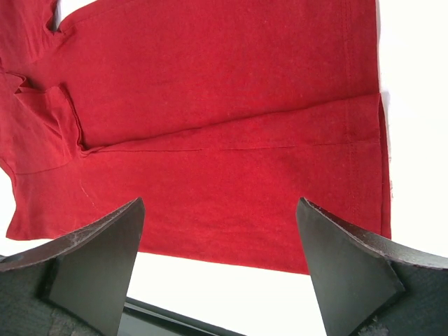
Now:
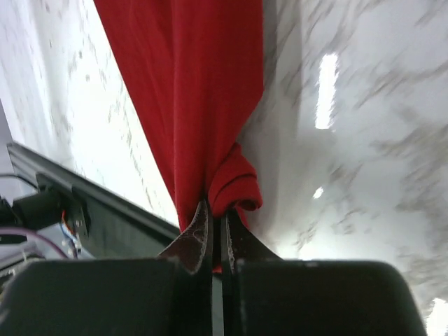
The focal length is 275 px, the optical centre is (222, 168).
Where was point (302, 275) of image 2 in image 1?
on the gripper
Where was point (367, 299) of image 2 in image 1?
on the gripper
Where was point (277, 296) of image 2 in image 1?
on the gripper
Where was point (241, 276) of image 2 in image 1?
on the gripper
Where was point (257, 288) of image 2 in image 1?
on the gripper
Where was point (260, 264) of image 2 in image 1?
on the gripper
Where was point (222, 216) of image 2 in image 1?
on the gripper
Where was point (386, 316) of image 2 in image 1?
on the gripper
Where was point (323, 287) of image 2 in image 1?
on the gripper
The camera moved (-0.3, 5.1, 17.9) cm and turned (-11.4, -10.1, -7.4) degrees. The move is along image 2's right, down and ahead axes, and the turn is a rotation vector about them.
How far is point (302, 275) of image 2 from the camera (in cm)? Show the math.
Match in image 1: it moves with the camera, so can't triangulate
Depth ≈ 3.2 cm
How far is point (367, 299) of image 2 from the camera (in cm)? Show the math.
Match in image 1: it moves with the camera, so can't triangulate
Depth ≈ 3.1 cm
